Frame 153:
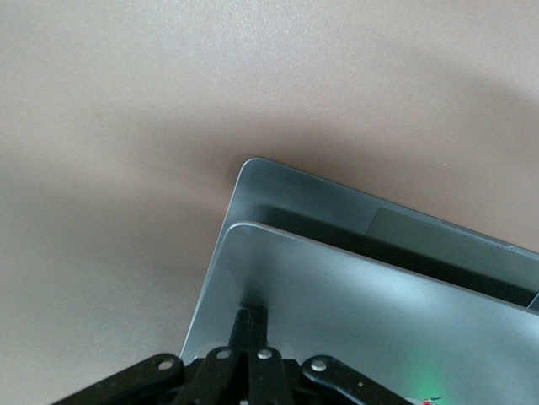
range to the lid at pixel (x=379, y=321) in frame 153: 189 mm
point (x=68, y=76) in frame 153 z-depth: 168 mm
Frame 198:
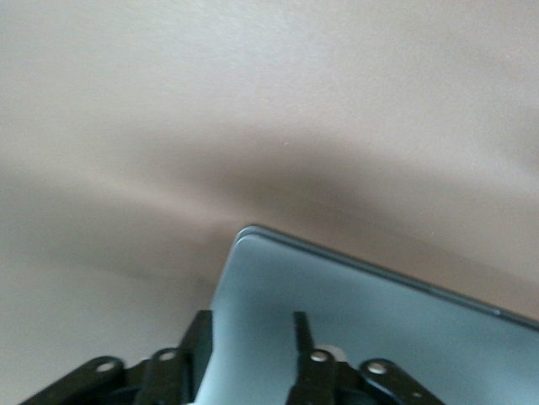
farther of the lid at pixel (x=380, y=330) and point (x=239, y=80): the lid at pixel (x=380, y=330)
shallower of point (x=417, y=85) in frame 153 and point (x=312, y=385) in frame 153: point (x=312, y=385) in frame 153
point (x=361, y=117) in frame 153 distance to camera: 181 mm
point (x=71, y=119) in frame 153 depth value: 176 mm
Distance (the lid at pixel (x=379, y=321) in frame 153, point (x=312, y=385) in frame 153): 98 mm
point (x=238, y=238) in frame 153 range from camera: 168 mm
